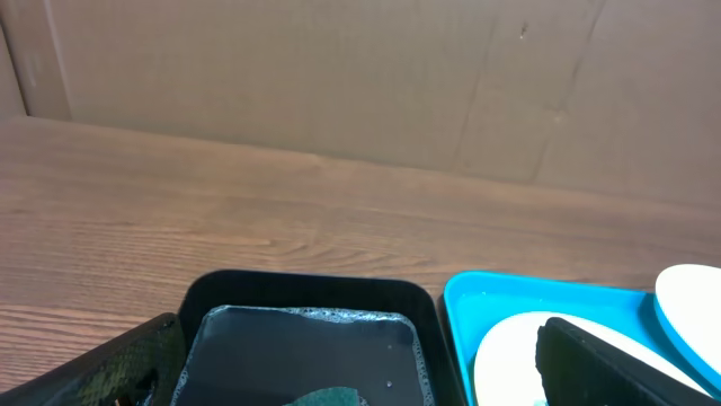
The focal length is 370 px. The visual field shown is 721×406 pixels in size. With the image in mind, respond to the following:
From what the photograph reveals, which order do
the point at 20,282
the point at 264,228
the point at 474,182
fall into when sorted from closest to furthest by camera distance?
the point at 20,282
the point at 264,228
the point at 474,182

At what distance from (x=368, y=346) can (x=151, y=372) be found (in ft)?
0.730

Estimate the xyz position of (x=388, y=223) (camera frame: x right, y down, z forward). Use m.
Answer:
(0.032, 0.024, 0.456)

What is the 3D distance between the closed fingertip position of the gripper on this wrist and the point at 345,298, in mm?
214

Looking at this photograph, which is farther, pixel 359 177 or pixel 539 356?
pixel 359 177

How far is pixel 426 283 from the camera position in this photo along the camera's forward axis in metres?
0.371

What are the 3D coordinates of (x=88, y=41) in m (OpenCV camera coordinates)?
(-0.411, -0.244, 0.543)

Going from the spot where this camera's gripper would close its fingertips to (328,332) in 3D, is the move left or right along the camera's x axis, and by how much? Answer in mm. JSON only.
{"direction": "left", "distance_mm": 26}

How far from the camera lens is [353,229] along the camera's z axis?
43.6cm

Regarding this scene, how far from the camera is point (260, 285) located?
0.963ft

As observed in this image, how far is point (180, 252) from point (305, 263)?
123 mm

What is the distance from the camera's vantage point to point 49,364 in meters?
0.245

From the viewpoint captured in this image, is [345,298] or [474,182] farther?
[474,182]

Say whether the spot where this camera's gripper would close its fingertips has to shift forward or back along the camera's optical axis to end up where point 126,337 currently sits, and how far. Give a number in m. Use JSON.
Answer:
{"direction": "back", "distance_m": 0.020}

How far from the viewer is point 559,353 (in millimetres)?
86

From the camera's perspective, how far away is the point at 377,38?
53.3cm

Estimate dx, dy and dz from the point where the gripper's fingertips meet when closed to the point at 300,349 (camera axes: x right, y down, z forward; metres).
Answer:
(-0.045, 0.075, 0.178)

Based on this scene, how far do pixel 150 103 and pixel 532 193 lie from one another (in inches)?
25.07

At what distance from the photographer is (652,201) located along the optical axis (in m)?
0.638

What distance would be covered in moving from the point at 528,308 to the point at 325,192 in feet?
0.940

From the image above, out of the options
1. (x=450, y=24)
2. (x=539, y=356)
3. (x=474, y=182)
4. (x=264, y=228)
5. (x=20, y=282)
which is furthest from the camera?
(x=474, y=182)

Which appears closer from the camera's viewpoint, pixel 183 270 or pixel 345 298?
pixel 345 298

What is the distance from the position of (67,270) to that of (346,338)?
0.253 meters

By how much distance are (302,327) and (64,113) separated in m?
0.594

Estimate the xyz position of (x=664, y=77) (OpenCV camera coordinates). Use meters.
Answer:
(0.460, -0.193, 0.551)

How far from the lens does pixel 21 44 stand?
1.800 ft

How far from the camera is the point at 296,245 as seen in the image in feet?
1.296
